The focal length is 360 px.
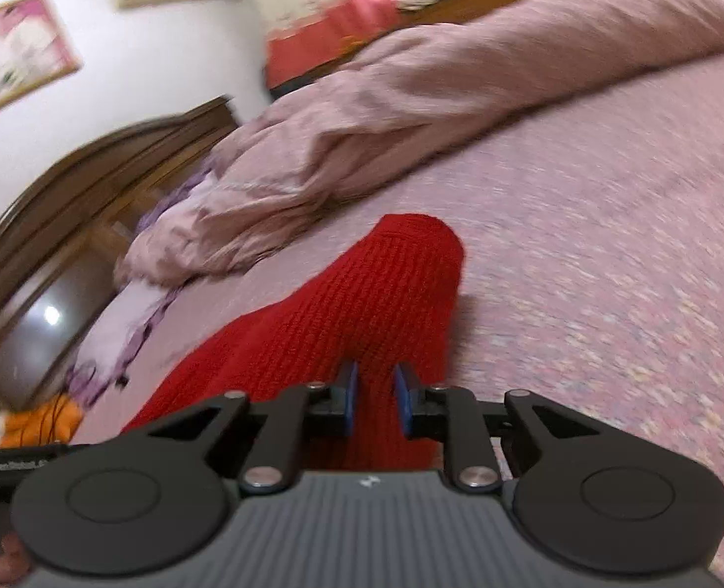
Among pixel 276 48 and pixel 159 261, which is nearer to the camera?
pixel 159 261

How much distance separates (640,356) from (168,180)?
1695 mm

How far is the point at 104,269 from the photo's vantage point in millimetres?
1064

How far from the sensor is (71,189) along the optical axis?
3.465 feet

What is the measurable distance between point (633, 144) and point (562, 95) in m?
0.204

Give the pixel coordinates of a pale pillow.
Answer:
(119, 318)

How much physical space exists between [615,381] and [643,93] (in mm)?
410

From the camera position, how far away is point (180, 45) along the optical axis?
1646 mm

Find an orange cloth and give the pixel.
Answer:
(44, 421)

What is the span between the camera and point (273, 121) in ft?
3.095

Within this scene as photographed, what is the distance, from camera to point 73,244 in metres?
1.030

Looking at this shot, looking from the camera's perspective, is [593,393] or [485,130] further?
[485,130]

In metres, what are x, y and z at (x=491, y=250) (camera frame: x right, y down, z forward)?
(0.107, -0.036, 0.293)

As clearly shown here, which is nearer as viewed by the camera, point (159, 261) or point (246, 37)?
point (159, 261)

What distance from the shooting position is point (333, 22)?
1950 millimetres

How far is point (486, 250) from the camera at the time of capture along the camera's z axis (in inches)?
11.65

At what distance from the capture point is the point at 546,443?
63 millimetres

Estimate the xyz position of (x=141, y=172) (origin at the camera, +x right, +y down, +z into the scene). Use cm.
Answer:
(-97.5, -52.2, 135.2)

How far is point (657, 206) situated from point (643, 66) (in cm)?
34.2

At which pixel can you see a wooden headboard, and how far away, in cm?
(68, 185), 104.5 cm
